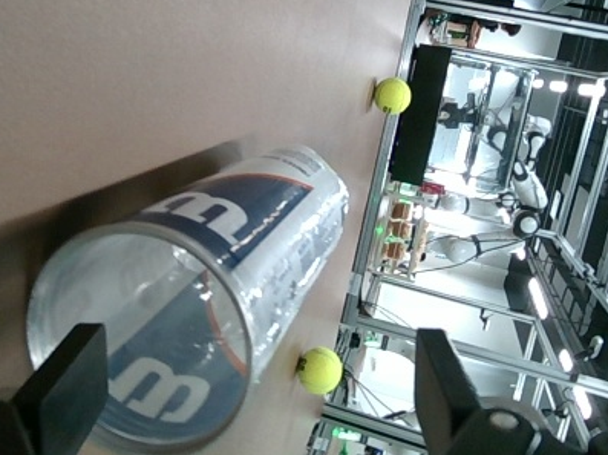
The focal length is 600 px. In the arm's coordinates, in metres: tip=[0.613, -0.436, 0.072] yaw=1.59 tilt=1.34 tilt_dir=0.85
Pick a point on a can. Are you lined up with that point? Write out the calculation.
Can: at (196, 285)
Going straight down, the gripper lands at: (23, 296)
Gap right in the image ≈ 0.046 m
Gap up in the image ≈ -0.054 m
Image right, in the arm's axes = (cos(yaw), sin(yaw)) = (cos(1.59), sin(1.59)) = (-0.019, 1.000)
Image up, in the arm's axes = (-sin(yaw), cos(yaw)) = (-1.000, -0.019)
Move = gap right × image right + gap up × image up = 0.046 × (-0.019, 1.000) + (-0.054) × (-1.000, -0.019) = (0.053, 0.047) m
Target = tip + move = (0.613, -0.436) + (0.053, 0.047) = (0.666, -0.389) m
Distance to move = √(0.053² + 0.047²) = 0.071 m
Lined up (within 0.02 m)? 0.071 ≥ 0.02, so no
